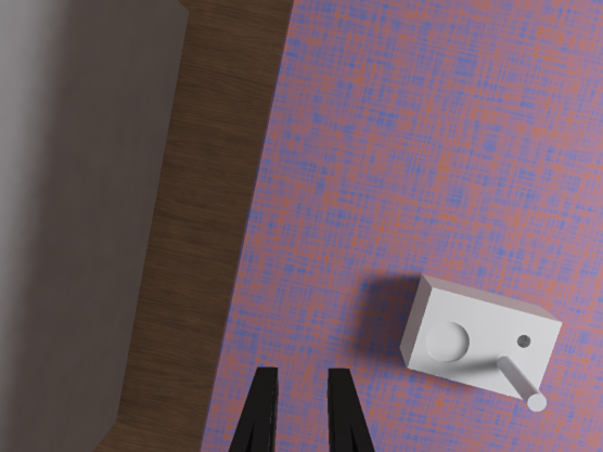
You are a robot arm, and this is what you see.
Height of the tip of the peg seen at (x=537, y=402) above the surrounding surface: 6.0 cm
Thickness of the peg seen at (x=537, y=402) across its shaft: 1.1 cm
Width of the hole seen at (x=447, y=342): 3.1 cm
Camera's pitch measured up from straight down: 9 deg
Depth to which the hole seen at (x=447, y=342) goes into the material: 0.4 cm
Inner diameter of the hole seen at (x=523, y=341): 1.0 cm
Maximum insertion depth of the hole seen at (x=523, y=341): 0.7 cm
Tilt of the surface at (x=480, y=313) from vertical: 90 deg
